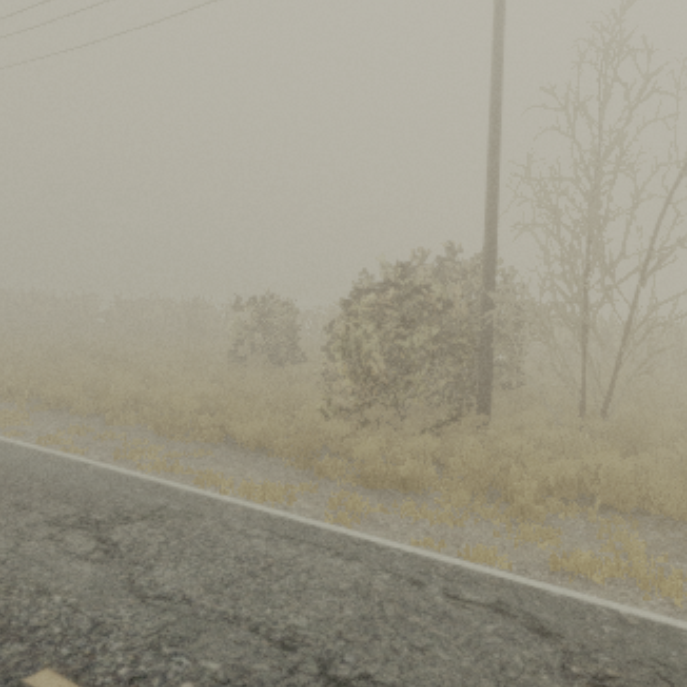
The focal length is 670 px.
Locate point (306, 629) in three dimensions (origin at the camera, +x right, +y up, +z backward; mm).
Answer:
(-280, -2287, -5766)

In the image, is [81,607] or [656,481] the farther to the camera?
[656,481]

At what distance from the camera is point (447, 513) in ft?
28.5

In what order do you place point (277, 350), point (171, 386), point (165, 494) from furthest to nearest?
point (277, 350)
point (171, 386)
point (165, 494)

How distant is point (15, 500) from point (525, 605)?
6218mm

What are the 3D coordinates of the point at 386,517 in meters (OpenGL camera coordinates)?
(0.58, -2.18, -8.88)

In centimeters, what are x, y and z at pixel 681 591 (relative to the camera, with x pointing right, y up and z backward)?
(338, -243, -684)

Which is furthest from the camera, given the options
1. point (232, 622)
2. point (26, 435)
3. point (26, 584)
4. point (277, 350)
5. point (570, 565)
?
point (277, 350)

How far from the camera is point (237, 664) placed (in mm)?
5262

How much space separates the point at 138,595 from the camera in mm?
6318

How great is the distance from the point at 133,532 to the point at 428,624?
11.8 feet

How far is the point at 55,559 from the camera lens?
277 inches

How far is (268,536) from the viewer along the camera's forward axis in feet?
25.5

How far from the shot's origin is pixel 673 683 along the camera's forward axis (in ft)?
16.6

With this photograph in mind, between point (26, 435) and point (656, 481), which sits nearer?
point (656, 481)

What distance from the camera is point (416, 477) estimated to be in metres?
9.82

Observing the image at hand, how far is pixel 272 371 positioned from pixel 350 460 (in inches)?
252

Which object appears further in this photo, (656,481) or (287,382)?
(287,382)

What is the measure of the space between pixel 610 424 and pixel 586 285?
2.64 meters

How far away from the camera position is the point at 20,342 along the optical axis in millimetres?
24106

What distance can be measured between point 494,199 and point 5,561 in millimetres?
9999

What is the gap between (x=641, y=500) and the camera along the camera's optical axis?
935 centimetres

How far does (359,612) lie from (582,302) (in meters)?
8.55
